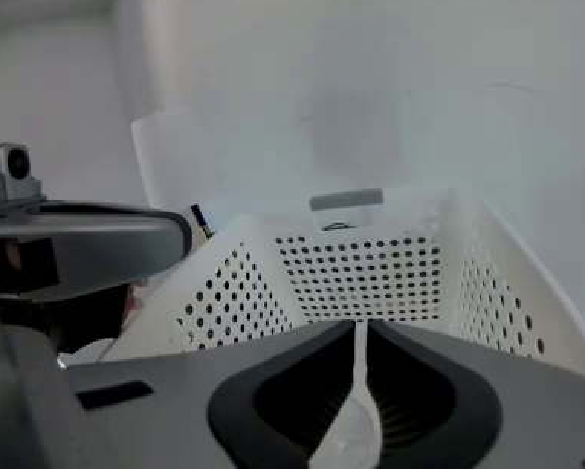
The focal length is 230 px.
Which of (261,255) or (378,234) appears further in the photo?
(261,255)

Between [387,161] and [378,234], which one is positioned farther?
[387,161]

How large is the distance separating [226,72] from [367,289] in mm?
481

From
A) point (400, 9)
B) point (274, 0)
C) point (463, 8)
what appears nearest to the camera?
point (463, 8)

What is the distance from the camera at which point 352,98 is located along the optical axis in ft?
1.243

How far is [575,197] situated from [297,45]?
2.012ft

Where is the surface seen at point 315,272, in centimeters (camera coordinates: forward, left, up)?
(30.9, -2.9, -5.1)

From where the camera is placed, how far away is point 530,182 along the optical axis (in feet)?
0.885

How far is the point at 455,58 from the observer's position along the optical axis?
255 millimetres

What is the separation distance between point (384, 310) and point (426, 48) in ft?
1.465

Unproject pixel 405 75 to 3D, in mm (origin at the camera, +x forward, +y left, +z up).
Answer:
(326, -191, 293)

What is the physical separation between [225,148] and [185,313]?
383 millimetres

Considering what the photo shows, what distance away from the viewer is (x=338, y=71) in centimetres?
35.3

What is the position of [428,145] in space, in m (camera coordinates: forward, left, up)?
(0.368, -0.255, 0.171)

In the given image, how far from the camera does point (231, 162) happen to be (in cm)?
50.4

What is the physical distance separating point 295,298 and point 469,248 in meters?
0.248

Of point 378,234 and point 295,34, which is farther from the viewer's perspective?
point 295,34

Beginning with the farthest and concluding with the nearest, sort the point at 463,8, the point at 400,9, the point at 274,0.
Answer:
the point at 274,0
the point at 400,9
the point at 463,8

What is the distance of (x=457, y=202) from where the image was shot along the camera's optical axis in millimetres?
179

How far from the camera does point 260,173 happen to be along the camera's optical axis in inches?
19.68

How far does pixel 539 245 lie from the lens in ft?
1.000

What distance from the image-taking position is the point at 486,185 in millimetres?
331

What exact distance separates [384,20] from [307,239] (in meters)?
0.410
